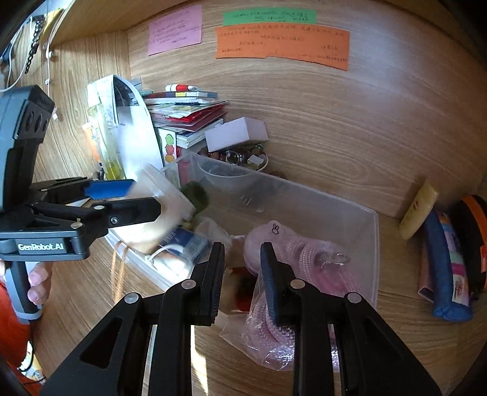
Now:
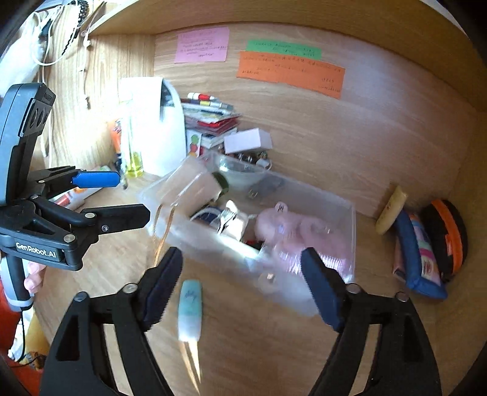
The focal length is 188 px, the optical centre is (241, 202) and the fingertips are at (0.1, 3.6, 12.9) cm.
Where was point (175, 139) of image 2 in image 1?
[146, 141]
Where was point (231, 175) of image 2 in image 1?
[216, 179]
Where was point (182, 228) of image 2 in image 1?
[140, 268]
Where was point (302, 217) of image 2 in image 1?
[305, 240]
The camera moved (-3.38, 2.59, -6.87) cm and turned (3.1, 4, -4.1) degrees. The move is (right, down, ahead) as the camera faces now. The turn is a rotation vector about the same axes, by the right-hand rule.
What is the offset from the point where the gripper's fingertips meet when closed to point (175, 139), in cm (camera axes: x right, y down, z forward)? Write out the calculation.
In image 1: (146, 141)
Lens distortion: too large to triangulate
Depth ≈ 31.6 cm
Right of the camera ≈ -12.1 cm
Down from the camera ≈ -11.5 cm
From the fingertips = (right, down, depth) − fingertips = (-12.1, -11.5, 31.6) − (0.1, 3.6, 12.9) = (-12.2, -15.1, 18.7) cm
Between the fingers? no
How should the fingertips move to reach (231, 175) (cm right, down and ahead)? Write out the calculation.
In image 1: (216, 179)
Lens distortion: small
With the camera's turn undone = (216, 179) rotated by (-3.1, -4, 4.1) degrees = (204, 187)
Disparity in x = 204 − 231 = -27 px
Pixels from centre = 204 − 241 = -37 px
Depth = (focal length × move right − pixels from centre × move ahead) ÷ disparity = (188 × (-3.38) − (-37) × (-6.87)) ÷ (-27) = (-635.44 − 254.19) ÷ (-27) = -889.63 ÷ (-27) = 32.9 cm
Right of the camera = (x − centre x) × depth ÷ focal length = (231 − 241) × 32.9 ÷ 188 = -1.8 cm
Down from the camera = (y − centre y) × depth ÷ focal length = (175 − 202) × 32.9 ÷ 188 = -4.7 cm
From the fingertips = (right, down, depth) − fingertips = (-1.8, -4.7, 32.9) − (0.1, 3.6, 12.9) = (-1.9, -8.3, 20.0) cm
Between the fingers? no
